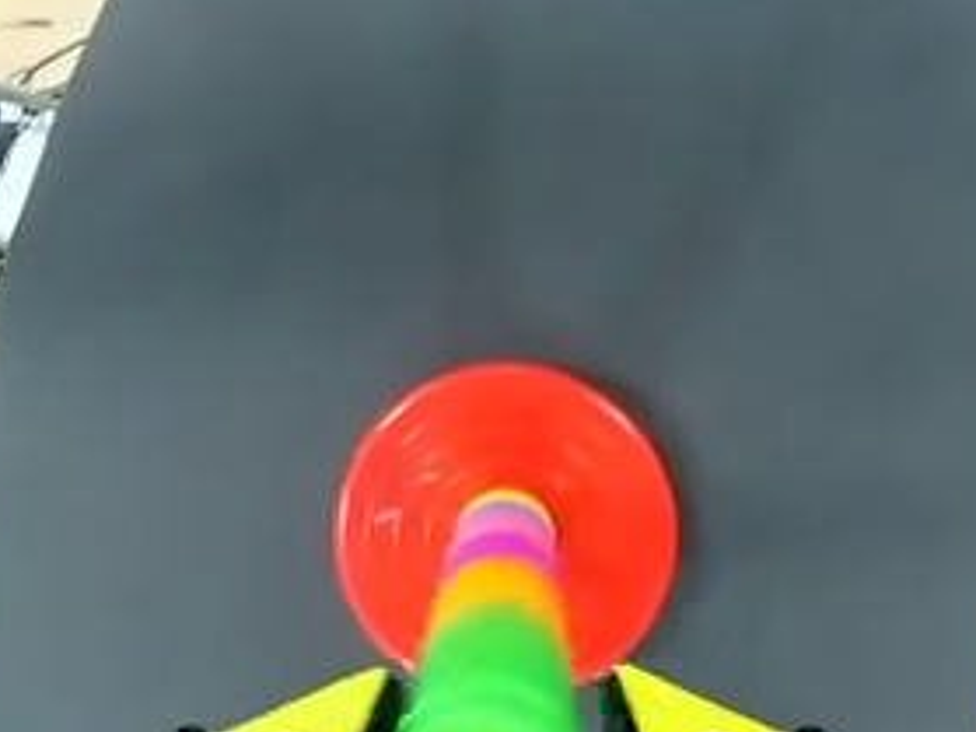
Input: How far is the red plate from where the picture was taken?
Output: 14.1 inches
